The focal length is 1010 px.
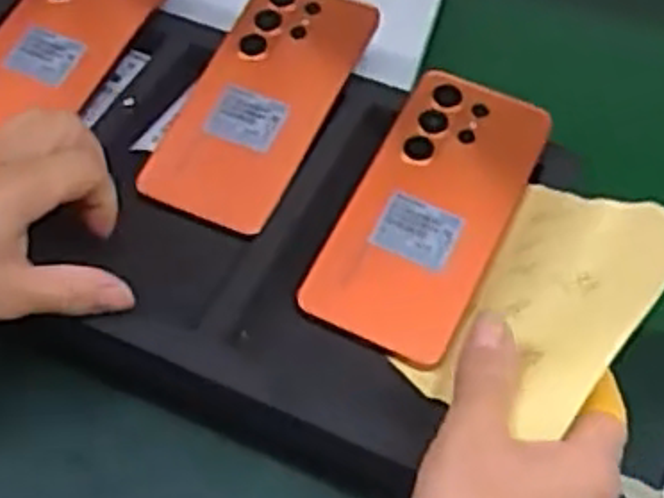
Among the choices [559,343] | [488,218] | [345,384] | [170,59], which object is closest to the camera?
[559,343]

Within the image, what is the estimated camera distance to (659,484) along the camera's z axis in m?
0.496

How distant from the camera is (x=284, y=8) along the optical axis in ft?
1.935

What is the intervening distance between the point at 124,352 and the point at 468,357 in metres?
0.160

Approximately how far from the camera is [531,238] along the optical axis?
49.2 cm

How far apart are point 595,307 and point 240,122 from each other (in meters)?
0.224

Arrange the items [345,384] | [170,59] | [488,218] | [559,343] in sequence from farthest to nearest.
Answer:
[170,59] > [488,218] > [345,384] > [559,343]

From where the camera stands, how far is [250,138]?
1.803 ft

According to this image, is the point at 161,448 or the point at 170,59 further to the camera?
the point at 170,59

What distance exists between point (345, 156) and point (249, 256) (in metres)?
0.079

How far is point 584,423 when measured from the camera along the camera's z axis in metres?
0.417

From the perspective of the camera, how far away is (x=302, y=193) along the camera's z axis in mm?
527

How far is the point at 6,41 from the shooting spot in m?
0.566

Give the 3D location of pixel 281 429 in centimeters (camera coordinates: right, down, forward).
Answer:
(-2.4, 8.3, 46.4)

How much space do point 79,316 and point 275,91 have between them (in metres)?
0.181

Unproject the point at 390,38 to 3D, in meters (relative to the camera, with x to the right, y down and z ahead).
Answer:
(0.036, -0.133, 0.638)

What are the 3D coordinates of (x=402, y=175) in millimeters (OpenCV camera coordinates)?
(37, -39, 537)

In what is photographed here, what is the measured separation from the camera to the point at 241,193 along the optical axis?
0.527 meters

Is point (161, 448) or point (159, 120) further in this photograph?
point (159, 120)

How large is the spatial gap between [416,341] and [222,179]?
13.7cm

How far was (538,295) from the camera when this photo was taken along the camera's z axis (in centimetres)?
45.4
